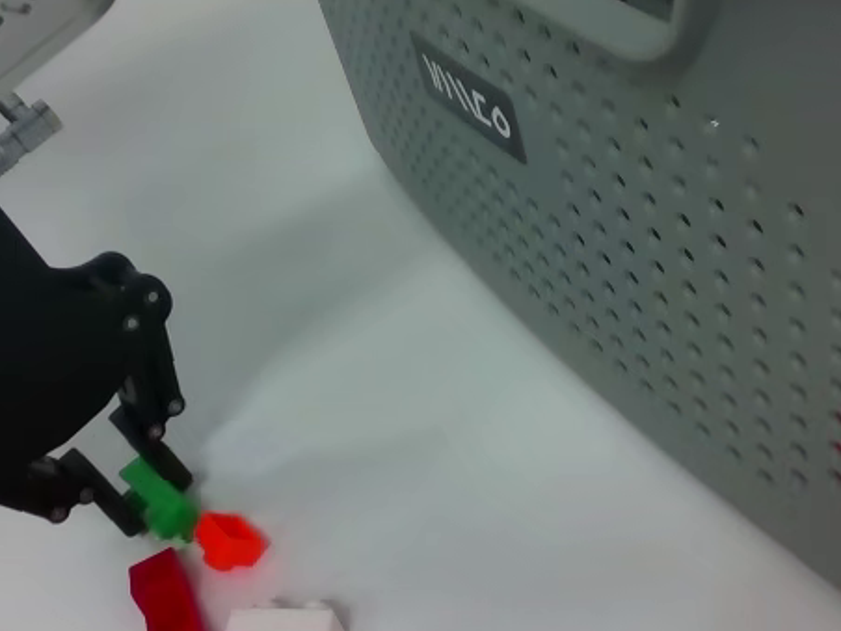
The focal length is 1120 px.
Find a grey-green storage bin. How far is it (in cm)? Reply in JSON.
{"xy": [689, 211], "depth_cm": 23.0}
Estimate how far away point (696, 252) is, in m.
0.24
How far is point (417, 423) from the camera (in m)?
0.36
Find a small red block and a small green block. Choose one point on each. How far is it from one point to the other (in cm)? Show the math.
Small red block: pixel (231, 540), depth ≈ 33.8 cm
Small green block: pixel (173, 516), depth ≈ 35.4 cm
Difference in the image plane ≈ 2.0 cm
Depth difference = 35.4 − 33.8 = 1.6 cm
Total distance = √(difference in the image plane² + depth difference²) = √(2.0² + 1.6²) = 2.6 cm
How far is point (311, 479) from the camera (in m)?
0.36
